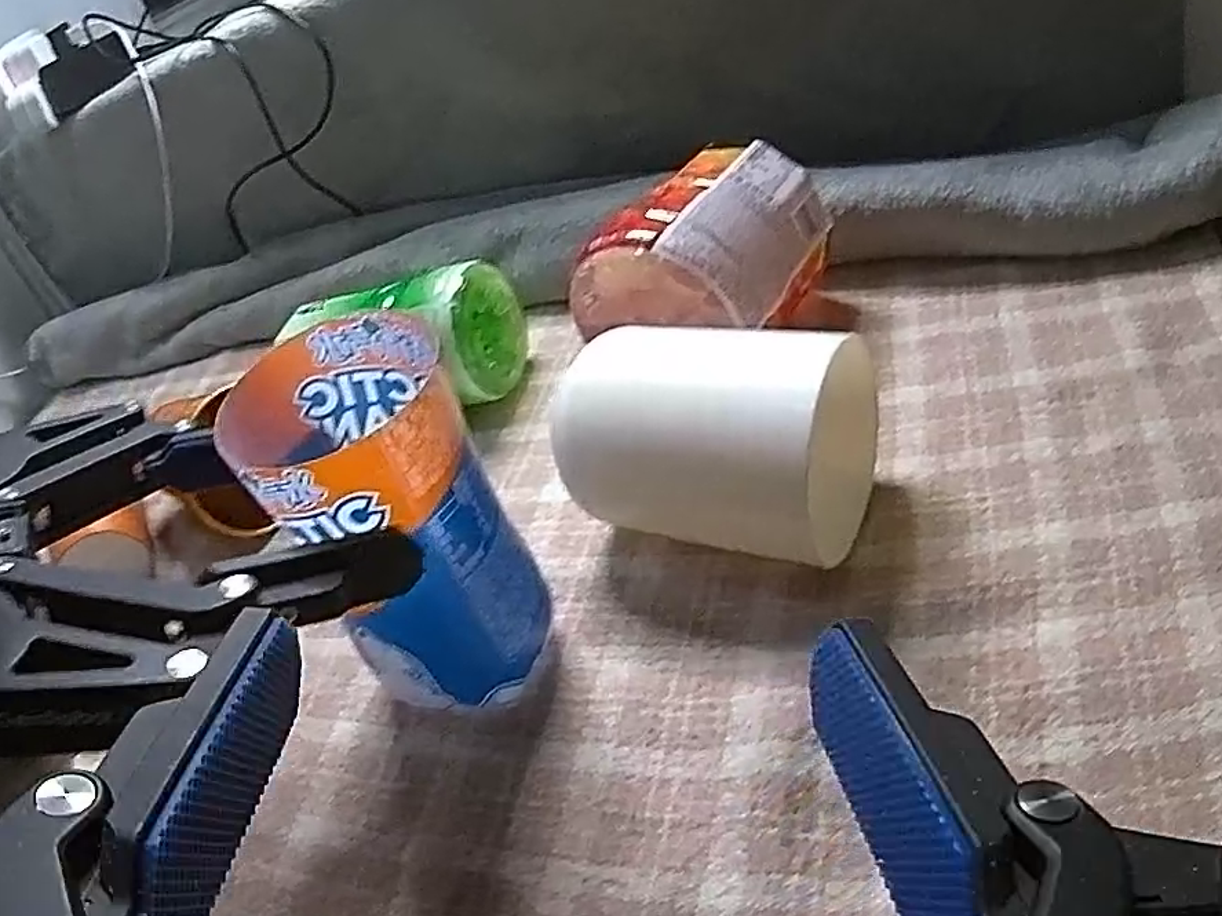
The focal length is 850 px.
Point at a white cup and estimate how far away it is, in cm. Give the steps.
Location: (730, 440)
Endpoints: (708, 544), (719, 329)
Span in the image = √((719 - 708)² + (544 - 329)²) = 215 px
True span ≈ 6.7 cm
Depth = focal length × true span / span in the image = 850 × 6.7 / 215 = 26.5 cm
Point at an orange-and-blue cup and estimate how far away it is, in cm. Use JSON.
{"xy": [363, 452], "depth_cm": 20.3}
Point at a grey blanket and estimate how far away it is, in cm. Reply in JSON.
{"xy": [1151, 179], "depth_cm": 29.2}
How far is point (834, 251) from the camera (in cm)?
37.3
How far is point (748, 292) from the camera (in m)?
0.306
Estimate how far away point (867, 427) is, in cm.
27.1
